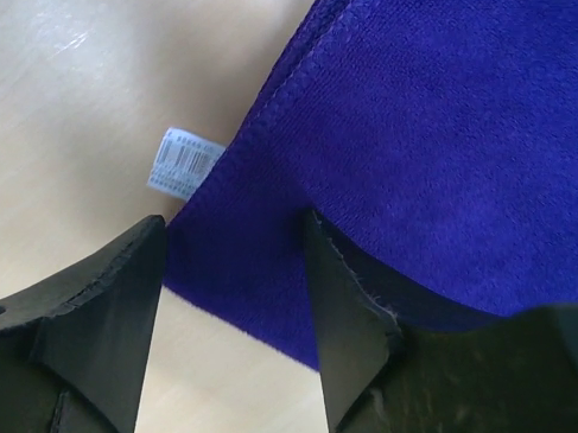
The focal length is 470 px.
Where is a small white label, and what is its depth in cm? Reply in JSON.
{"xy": [185, 159], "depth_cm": 15.4}
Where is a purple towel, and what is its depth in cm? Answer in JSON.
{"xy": [442, 107], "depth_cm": 13.9}
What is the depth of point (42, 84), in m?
0.14
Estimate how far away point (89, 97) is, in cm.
14.4
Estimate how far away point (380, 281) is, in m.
0.09
